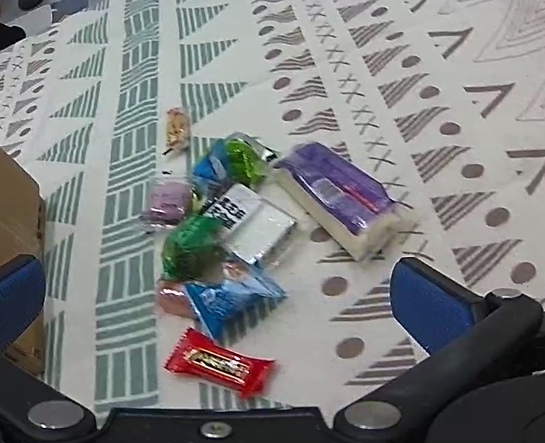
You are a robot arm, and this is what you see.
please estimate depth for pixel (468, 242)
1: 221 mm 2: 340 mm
2
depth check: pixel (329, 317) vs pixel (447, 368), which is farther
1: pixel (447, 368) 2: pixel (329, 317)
2
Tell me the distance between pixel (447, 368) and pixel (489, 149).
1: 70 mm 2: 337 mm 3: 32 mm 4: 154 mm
2
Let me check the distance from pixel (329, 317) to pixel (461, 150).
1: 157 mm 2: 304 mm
1
